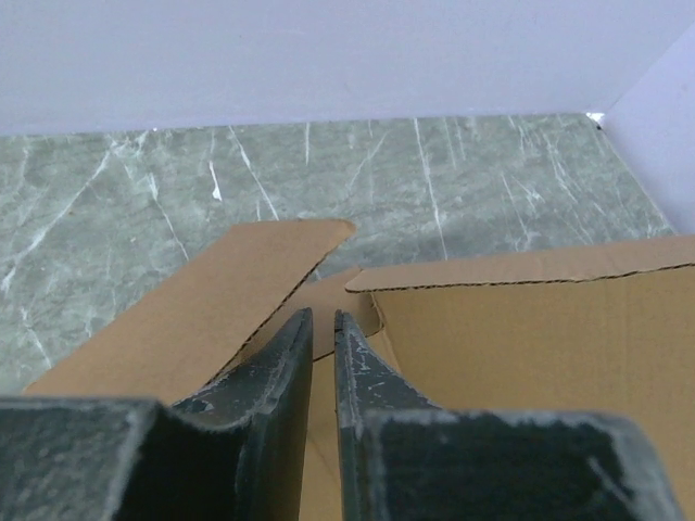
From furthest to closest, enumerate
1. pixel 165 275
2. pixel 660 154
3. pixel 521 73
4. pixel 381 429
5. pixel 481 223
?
pixel 660 154 → pixel 521 73 → pixel 481 223 → pixel 165 275 → pixel 381 429

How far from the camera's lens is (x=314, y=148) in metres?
0.534

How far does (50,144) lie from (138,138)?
0.078m

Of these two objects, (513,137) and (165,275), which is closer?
(165,275)

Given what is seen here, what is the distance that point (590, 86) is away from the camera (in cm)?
69.6

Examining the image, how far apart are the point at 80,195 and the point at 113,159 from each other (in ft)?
0.171

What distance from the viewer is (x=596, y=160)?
0.690 meters

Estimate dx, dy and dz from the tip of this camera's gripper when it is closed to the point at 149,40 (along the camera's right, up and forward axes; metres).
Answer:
(-0.167, 0.212, 0.259)

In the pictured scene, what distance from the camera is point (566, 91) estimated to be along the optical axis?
691 mm

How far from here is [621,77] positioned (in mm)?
707

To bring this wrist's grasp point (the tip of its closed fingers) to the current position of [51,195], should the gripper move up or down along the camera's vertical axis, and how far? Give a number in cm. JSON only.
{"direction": "up", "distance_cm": 7.6}

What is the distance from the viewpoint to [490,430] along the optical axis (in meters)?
0.033

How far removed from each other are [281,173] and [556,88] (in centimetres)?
43.8

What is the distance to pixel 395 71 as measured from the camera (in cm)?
54.1

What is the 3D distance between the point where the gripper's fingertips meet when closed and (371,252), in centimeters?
33.6

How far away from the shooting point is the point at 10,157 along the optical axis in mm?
419

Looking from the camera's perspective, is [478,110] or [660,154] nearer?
[478,110]

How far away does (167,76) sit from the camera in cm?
44.4

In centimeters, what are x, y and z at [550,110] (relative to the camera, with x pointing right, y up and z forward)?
(30.9, 22.9, 71.5)

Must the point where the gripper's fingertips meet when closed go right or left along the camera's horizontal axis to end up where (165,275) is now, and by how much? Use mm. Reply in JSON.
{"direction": "left", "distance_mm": 150}

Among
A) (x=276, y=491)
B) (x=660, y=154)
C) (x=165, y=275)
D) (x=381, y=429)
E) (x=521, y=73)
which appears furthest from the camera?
(x=660, y=154)

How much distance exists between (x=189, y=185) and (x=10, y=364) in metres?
0.215

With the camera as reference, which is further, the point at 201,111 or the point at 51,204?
the point at 201,111

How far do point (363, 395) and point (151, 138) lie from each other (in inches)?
18.42

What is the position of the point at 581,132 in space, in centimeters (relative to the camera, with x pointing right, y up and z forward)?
(35.7, 19.4, 71.5)

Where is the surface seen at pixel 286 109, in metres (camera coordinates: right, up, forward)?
(-0.070, 0.171, 0.531)

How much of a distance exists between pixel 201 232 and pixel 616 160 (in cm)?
61.8
